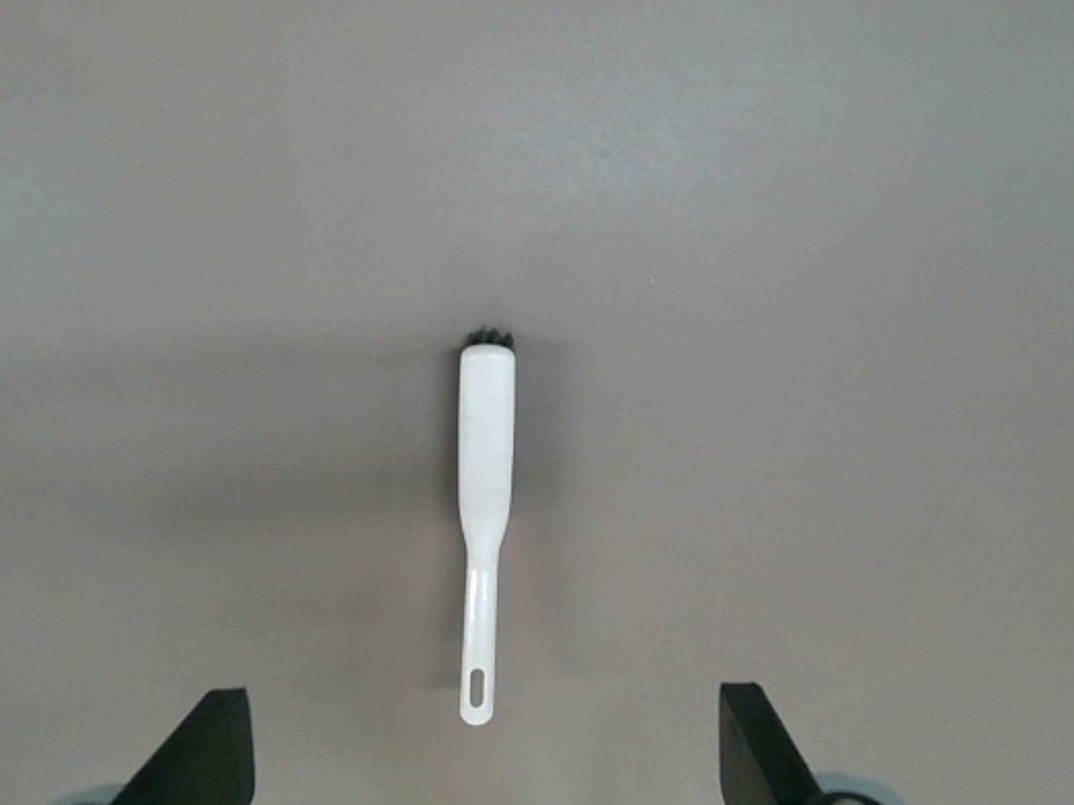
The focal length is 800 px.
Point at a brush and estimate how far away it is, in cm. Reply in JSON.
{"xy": [485, 510], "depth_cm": 58.1}
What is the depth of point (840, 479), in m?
0.64
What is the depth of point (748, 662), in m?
0.67
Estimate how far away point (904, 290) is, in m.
0.60
